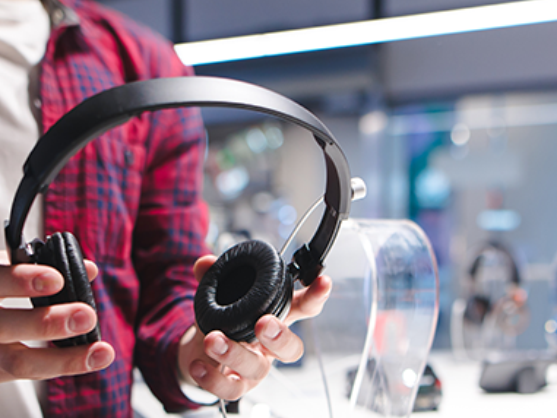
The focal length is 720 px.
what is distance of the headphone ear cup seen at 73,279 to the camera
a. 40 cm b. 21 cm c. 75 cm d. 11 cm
a. 40 cm
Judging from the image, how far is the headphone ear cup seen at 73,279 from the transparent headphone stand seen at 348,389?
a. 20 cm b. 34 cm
b. 34 cm
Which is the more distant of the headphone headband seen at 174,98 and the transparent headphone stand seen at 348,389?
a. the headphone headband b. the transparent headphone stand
b. the transparent headphone stand
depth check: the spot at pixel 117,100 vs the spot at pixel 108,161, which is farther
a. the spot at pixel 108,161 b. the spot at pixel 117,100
a. the spot at pixel 108,161
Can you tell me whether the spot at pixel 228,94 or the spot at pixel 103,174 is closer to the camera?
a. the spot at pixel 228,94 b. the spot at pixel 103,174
a. the spot at pixel 228,94
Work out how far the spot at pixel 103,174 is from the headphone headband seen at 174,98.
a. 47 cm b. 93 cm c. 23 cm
c. 23 cm
